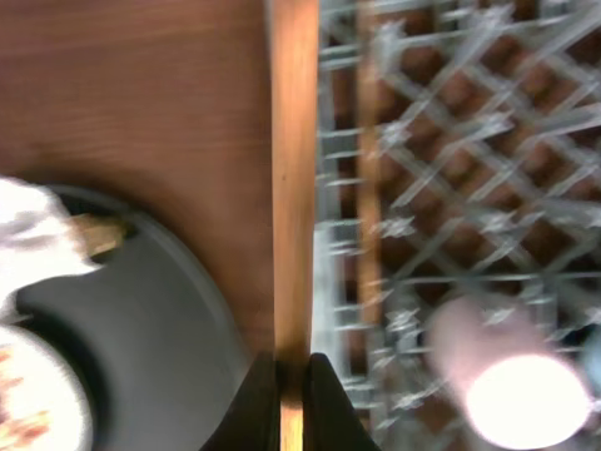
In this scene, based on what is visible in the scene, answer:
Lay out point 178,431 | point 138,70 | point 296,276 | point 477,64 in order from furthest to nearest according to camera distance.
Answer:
point 178,431 > point 138,70 > point 477,64 > point 296,276

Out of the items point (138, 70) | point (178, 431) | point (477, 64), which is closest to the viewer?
point (477, 64)

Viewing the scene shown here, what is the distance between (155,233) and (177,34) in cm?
16.7

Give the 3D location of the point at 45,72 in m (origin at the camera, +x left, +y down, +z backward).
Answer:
(0.227, -0.137, -0.353)

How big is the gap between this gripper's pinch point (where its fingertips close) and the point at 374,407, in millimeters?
270

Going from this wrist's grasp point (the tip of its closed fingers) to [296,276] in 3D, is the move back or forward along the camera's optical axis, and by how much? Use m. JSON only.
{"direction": "back", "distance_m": 0.022}

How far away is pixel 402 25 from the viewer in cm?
29.5

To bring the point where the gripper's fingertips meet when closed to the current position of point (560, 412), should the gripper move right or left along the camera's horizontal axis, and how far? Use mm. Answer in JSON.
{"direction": "right", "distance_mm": 140}

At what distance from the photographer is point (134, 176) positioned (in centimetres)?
35.2

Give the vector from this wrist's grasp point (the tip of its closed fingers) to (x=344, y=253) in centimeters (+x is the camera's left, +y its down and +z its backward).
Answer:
(-3.7, -1.3, -22.4)

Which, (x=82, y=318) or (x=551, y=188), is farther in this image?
(x=82, y=318)

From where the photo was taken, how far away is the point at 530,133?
29.1 centimetres

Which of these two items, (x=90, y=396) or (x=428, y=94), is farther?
(x=90, y=396)

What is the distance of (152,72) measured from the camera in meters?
0.34

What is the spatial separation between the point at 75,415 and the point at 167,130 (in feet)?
0.94

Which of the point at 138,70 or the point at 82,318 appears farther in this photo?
the point at 82,318

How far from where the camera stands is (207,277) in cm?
35.1

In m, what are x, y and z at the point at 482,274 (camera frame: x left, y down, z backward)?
(-0.136, 0.037, -0.306)

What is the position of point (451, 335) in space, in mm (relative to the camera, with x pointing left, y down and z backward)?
(-97, 71, -264)

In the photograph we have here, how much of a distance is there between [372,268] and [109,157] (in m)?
0.25

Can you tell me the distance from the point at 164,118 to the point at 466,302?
10.92 inches

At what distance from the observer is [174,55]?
0.33m

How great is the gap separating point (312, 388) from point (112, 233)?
0.31 meters

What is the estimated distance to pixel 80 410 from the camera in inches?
15.05

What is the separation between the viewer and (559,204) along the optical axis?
0.966ft

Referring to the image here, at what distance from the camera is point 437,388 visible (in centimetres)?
32.1

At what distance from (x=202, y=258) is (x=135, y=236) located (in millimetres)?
63
